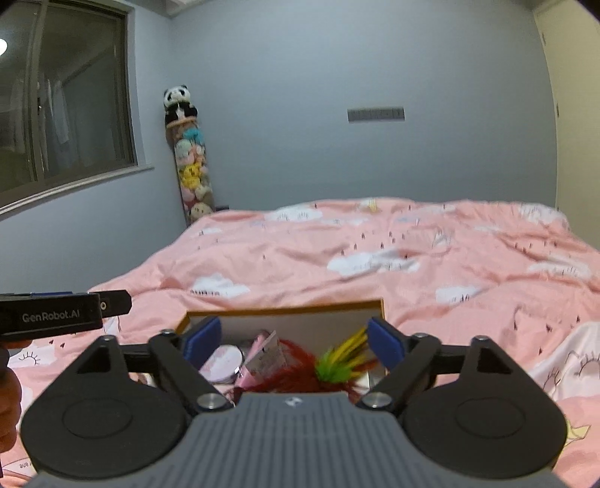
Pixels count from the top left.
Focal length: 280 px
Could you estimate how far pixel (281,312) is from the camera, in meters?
0.367 meters
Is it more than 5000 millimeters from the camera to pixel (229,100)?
no
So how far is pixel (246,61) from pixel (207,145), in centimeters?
79.3 centimeters
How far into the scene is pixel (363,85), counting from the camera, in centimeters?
180.2 centimeters
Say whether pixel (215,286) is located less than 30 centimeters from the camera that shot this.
no
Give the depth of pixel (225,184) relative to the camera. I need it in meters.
2.278 meters
